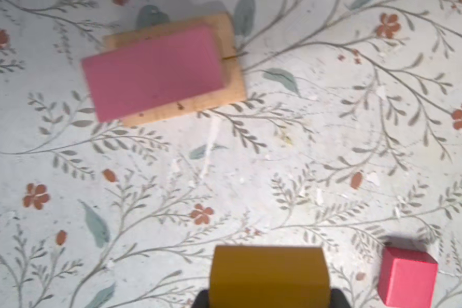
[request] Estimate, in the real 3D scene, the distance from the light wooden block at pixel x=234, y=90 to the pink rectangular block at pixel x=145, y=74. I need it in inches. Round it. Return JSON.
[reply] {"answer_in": 2}
